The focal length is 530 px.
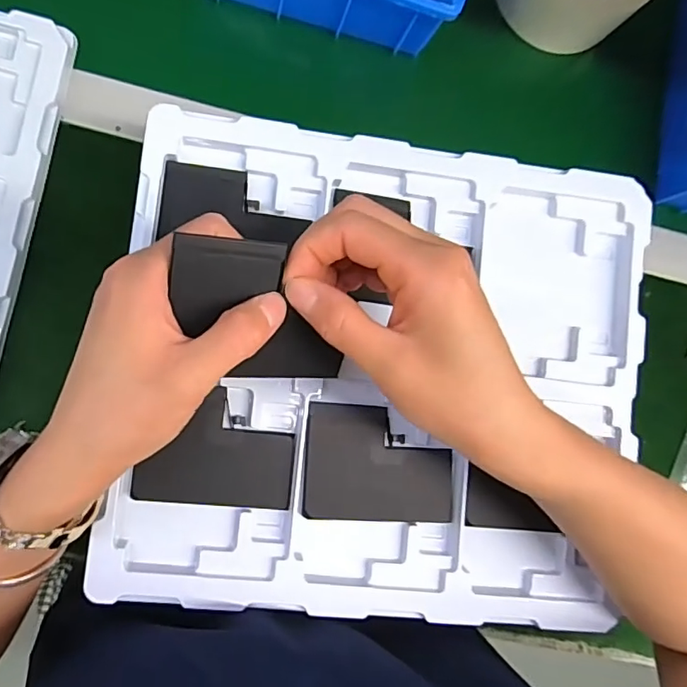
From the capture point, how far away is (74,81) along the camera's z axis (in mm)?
355

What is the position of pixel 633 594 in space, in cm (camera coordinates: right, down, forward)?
(15.0, 13.2, 30.7)

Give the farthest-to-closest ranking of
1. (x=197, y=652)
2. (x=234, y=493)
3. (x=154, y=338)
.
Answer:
(x=234, y=493)
(x=197, y=652)
(x=154, y=338)

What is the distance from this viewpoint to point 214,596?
11.50 inches

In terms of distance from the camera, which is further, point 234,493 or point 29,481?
point 234,493

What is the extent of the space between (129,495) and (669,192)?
1.512ft

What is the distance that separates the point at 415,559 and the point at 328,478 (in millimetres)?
71

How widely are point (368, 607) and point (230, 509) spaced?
3.82 inches

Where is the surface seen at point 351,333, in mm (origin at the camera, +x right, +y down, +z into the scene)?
(2, -4, 220)

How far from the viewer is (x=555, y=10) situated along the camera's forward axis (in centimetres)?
41.4

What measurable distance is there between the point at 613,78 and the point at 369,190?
29.2 cm

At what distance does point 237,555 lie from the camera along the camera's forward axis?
30.0 centimetres

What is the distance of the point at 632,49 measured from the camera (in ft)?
1.541

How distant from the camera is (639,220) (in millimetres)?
359

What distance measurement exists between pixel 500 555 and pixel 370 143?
0.264 meters

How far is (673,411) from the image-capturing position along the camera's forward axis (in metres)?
0.470

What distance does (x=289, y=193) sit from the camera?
0.316m

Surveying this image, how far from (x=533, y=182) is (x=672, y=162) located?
181 mm

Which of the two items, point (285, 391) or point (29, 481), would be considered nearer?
point (29, 481)

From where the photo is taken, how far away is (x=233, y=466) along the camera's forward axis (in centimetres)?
30.6

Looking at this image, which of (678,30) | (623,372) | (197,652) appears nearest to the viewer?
(197,652)

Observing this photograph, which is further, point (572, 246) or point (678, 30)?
point (678, 30)

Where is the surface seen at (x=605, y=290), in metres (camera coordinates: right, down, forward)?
(0.167, -0.035, 0.369)
